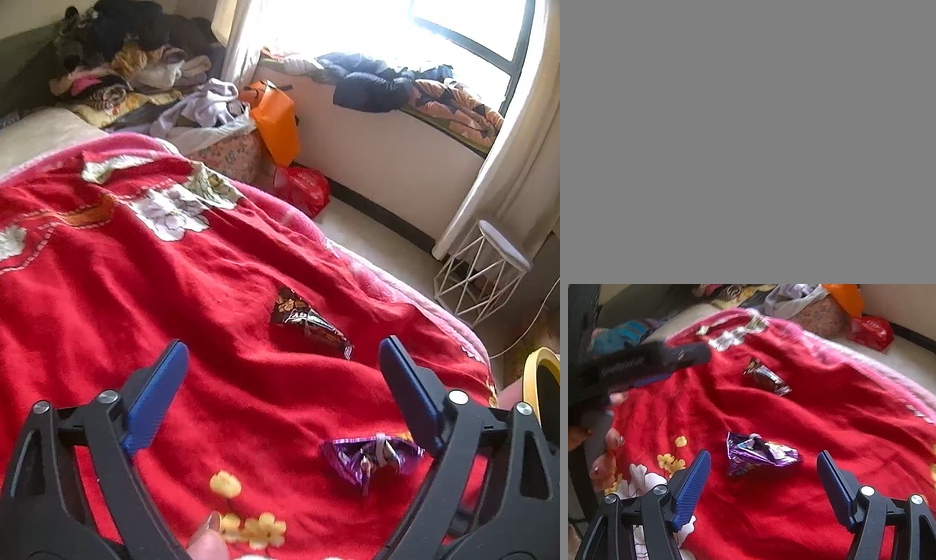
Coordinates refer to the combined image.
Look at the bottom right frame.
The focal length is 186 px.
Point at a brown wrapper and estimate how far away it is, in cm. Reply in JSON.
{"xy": [766, 377], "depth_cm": 24.0}
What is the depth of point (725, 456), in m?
0.188
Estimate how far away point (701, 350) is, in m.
0.138
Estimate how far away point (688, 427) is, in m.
0.232
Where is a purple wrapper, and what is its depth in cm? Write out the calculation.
Pixel: (759, 452)
Opposite edges: (727, 454), (797, 450)
Size in pixels = √((797 - 727)² + (454 - 450)²) = 70 px
Physical size ≈ 6.3 cm
Distance from the camera = focal length × physical size / size in pixels = 186 × 6.3 / 70 = 16.7 cm
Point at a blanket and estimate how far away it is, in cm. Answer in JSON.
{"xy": [841, 425], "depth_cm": 18.6}
